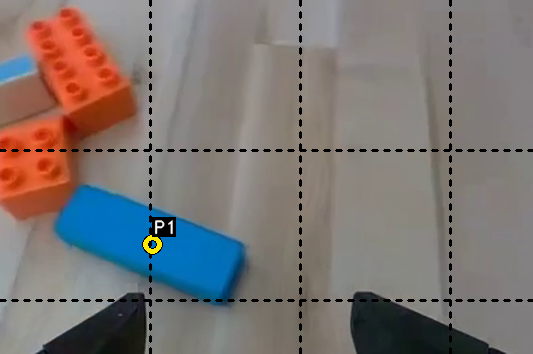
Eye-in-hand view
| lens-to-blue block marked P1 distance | 173 millimetres |
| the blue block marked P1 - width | 27 millimetres |
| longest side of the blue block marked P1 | 77 millimetres |
